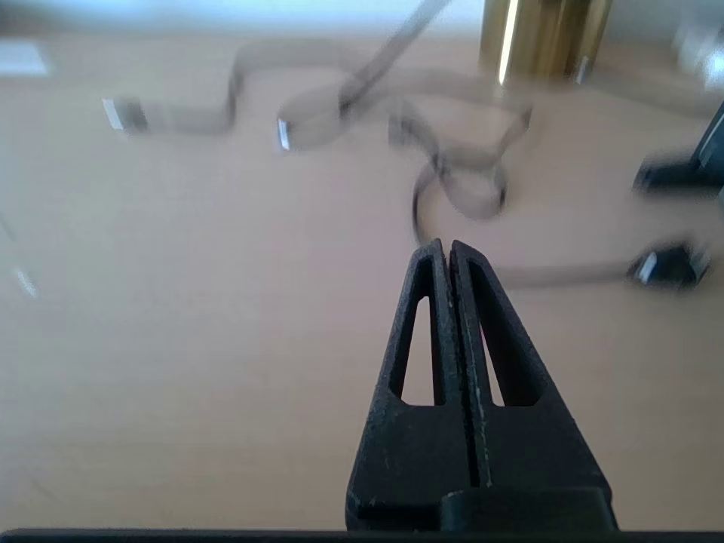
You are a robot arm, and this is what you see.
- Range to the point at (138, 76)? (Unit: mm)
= 509
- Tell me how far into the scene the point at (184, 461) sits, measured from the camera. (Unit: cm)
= 25.6
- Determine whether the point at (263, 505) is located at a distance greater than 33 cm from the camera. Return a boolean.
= false
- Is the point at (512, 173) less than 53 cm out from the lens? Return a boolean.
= true
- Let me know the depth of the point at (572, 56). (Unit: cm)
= 45.5
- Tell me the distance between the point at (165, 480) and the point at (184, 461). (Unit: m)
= 0.011
